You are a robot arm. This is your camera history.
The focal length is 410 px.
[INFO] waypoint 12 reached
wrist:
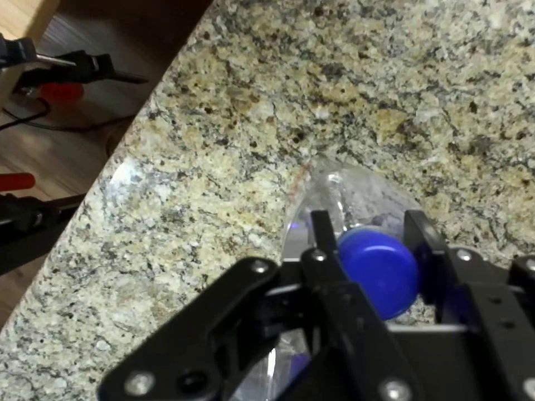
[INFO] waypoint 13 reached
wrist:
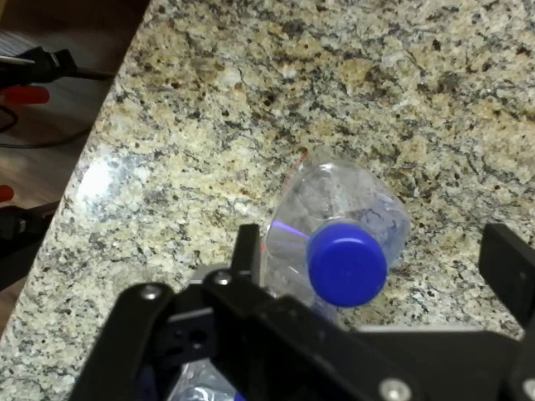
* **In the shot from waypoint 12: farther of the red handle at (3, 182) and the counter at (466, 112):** the red handle
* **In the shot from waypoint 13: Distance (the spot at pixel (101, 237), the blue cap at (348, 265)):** 26.0cm
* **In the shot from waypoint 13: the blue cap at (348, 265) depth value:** 14.9cm
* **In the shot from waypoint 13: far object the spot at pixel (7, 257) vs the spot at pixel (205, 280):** the spot at pixel (7, 257)
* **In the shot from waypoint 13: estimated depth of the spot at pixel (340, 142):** 31.8cm
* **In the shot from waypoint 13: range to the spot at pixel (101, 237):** 34.8cm
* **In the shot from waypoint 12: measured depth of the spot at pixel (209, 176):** 32.9cm
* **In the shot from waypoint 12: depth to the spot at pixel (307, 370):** 8.5cm
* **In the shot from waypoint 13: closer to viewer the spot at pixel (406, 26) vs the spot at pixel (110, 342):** the spot at pixel (110, 342)
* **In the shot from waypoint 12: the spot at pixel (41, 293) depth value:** 36.5cm
